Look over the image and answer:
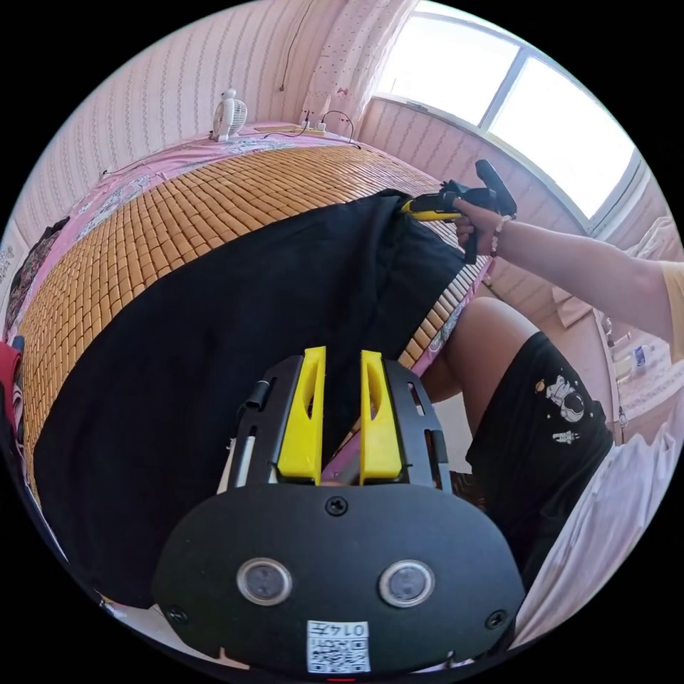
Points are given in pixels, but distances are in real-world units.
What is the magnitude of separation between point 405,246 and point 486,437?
33.9 centimetres

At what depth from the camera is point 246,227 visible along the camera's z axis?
281mm

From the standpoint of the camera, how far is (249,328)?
19.3 centimetres

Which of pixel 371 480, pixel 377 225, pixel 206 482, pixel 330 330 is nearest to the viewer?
pixel 371 480

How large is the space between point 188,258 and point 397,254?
0.340 meters

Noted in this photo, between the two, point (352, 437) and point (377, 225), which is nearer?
point (352, 437)

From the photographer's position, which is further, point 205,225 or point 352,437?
point 205,225

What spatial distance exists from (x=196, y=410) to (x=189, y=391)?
1.9 centimetres

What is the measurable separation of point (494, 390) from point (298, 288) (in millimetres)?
295

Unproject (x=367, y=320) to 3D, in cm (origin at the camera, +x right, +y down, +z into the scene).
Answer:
(2.7, -3.2, 23.3)

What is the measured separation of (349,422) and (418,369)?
5.09 inches

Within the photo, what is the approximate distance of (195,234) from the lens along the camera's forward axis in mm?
258

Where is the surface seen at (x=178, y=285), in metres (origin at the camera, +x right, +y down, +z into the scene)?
(-0.209, -0.079, 0.193)

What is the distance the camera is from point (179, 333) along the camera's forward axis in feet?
0.560

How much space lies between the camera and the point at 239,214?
0.970 feet

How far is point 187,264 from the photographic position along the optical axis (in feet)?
0.704

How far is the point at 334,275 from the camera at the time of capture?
0.249 m

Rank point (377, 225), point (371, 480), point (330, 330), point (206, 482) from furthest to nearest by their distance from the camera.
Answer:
point (377, 225)
point (330, 330)
point (206, 482)
point (371, 480)

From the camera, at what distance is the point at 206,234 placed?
261mm

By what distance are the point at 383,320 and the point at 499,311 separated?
21.7cm

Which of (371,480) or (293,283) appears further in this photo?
(293,283)

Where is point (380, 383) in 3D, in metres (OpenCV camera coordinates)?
(0.018, 0.017, 0.096)

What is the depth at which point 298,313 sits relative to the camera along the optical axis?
21.4cm
